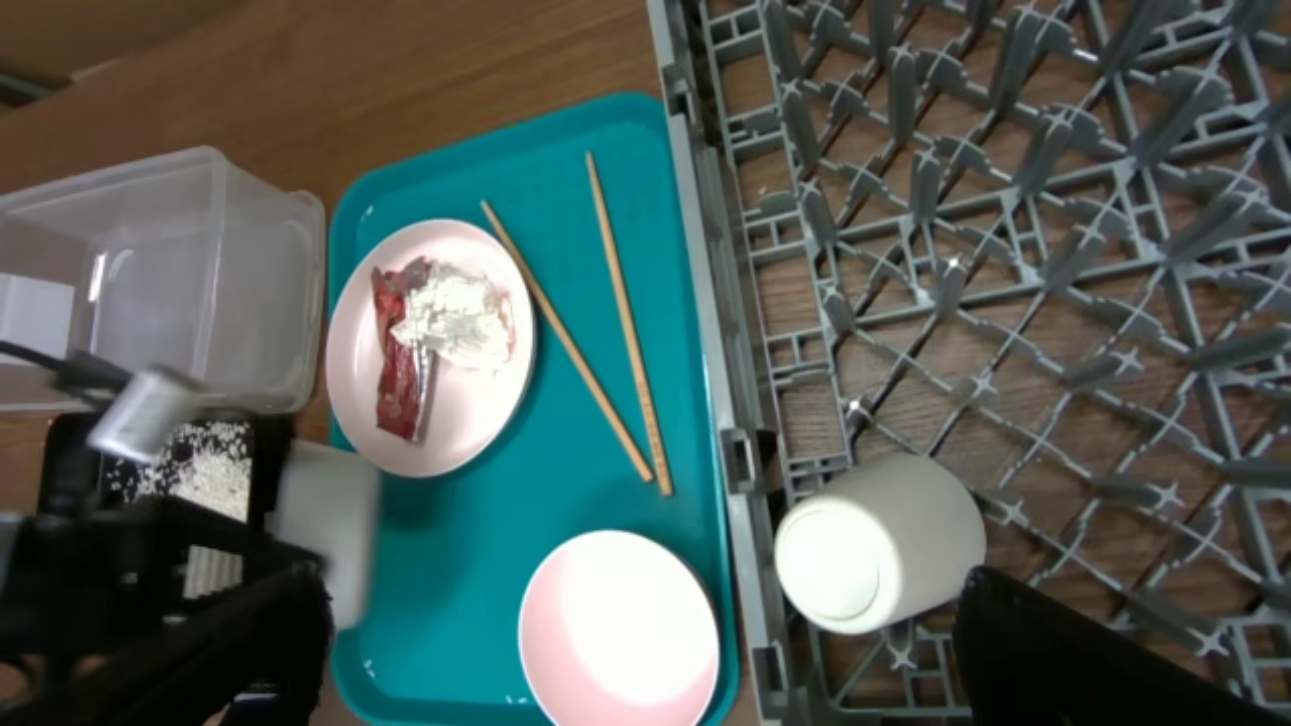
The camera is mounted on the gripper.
width of the cup seen at (x=880, y=541) ... 6.1 cm
nearest to cam (the cup seen at (x=880, y=541)|the chopstick seen at (x=527, y=273)) ... The cup
range the cup seen at (x=880, y=541) to the chopstick seen at (x=527, y=273) ... 30.2 cm
